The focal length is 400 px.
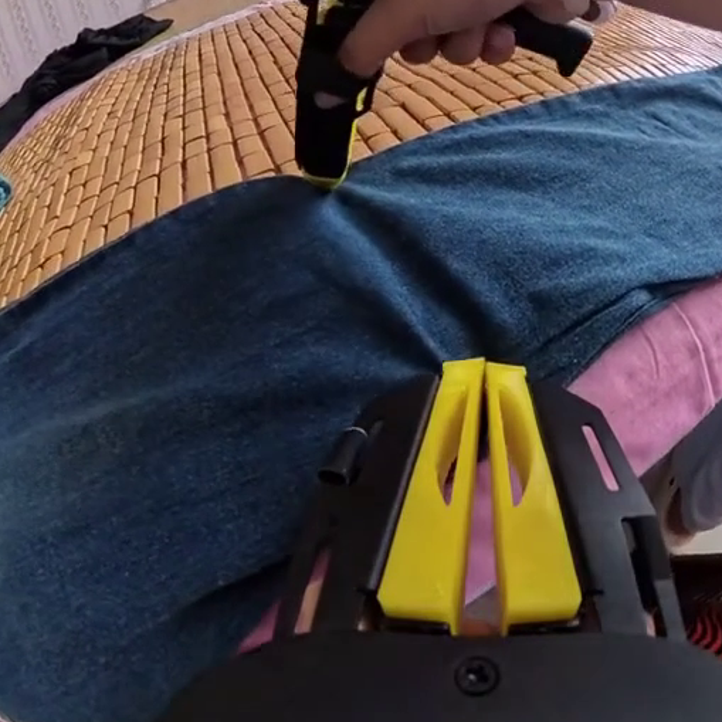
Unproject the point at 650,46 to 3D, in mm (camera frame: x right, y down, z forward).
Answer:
(402, -510, 390)

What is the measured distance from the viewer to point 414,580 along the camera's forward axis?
6.5 centimetres

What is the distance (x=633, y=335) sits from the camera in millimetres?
176

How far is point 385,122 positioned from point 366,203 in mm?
141

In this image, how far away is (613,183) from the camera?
0.715 feet

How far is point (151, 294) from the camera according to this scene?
0.228 meters

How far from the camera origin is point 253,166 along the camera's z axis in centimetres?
31.7

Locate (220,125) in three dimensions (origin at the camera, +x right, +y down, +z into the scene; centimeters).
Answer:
(-16.5, -24.2, 38.4)

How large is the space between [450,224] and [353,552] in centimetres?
19.2

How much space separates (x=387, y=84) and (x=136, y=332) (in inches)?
13.50

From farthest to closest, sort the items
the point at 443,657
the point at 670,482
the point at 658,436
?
the point at 670,482, the point at 658,436, the point at 443,657

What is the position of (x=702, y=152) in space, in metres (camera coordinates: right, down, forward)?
(0.273, -0.186, 0.223)

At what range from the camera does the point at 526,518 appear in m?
0.070

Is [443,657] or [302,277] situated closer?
[443,657]

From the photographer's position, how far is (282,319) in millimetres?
203

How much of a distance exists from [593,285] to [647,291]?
0.112 feet

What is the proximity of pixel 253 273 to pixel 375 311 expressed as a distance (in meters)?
0.076

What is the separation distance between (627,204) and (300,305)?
0.216 meters

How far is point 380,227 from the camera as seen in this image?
229 millimetres

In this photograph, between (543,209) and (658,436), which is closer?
(658,436)

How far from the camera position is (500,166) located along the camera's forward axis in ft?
0.783

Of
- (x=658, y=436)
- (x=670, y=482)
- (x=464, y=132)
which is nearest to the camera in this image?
(x=658, y=436)
